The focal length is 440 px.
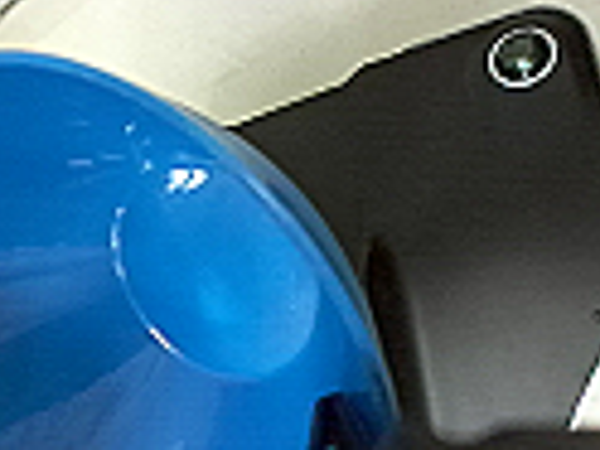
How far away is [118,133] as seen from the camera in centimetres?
14.9

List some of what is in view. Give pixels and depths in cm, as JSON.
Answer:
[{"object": "blue bowl", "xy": [123, 263], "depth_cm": 18.7}]

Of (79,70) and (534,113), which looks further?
(534,113)

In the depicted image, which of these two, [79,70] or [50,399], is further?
[50,399]

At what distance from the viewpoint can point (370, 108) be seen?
458 mm

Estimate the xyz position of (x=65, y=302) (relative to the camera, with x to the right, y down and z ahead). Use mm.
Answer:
(-97, 32, 178)

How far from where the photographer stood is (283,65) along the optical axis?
0.763 meters

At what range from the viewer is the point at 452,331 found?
40.4 centimetres

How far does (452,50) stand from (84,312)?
1.324ft

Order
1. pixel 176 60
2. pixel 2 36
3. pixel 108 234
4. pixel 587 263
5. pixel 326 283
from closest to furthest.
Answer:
pixel 326 283 → pixel 108 234 → pixel 587 263 → pixel 176 60 → pixel 2 36

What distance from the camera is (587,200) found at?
37.1 cm

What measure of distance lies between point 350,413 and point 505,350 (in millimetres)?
334

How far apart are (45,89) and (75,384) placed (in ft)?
0.388

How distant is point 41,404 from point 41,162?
9.5 cm

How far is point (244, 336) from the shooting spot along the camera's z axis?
0.176m

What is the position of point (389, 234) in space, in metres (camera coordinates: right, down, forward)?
(0.088, 0.010, 0.434)

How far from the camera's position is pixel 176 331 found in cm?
18.9

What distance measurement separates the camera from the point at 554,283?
1.235 feet
